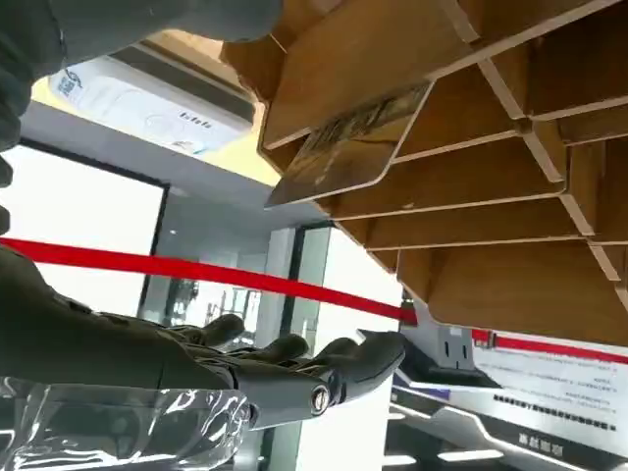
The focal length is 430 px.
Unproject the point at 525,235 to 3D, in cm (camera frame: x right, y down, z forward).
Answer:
(7.7, 0.0, 15.9)

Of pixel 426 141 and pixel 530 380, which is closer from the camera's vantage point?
pixel 426 141

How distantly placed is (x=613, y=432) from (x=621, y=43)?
23.743 feet

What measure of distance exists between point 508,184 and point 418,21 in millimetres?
61

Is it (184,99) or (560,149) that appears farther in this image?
(184,99)

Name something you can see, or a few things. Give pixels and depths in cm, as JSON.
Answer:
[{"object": "card", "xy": [348, 147], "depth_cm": 13.0}]

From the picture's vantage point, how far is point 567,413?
20.216ft

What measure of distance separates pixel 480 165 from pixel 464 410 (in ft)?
27.71

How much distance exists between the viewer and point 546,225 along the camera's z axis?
0.15 m

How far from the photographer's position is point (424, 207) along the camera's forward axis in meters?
0.17

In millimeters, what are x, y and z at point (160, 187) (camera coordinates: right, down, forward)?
(-1249, -386, 3390)

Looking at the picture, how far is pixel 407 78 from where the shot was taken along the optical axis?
0.418 ft

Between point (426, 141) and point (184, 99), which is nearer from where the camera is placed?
point (426, 141)

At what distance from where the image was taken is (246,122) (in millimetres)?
304

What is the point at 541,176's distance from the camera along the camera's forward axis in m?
0.14

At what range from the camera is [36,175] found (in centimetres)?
293.3

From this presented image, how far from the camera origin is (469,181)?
0.16m

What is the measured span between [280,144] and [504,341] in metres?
2.08
